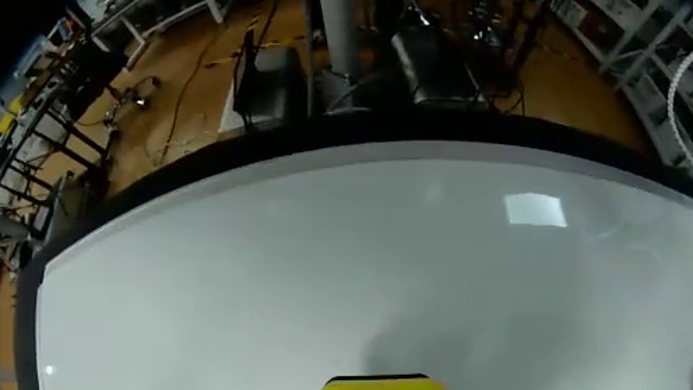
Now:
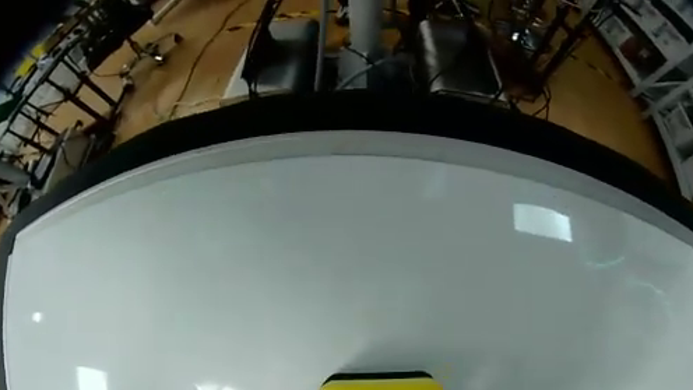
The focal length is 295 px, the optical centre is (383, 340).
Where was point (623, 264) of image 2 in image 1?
[612, 220]
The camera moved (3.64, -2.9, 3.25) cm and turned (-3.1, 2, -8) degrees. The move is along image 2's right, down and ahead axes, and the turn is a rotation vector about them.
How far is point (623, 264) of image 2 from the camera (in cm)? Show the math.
Same point in image 1: (612, 220)
Lens distortion: too large to triangulate
Estimated depth ~ 12.7 cm
